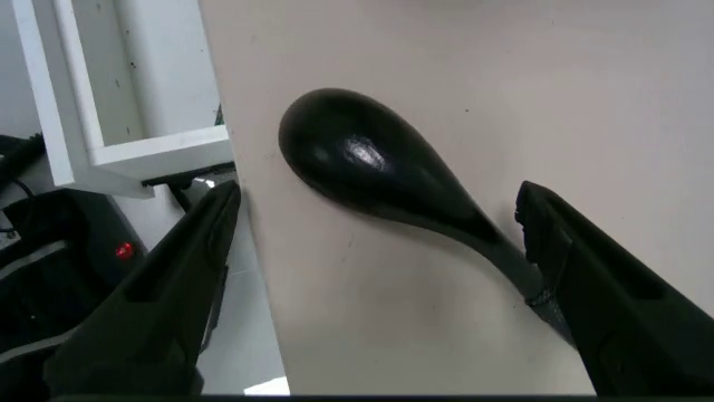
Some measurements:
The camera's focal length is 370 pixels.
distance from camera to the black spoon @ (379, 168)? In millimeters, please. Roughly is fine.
about 109 millimetres

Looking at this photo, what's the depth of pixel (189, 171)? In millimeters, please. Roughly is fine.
about 519 millimetres

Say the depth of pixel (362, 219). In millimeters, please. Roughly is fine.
about 135 millimetres

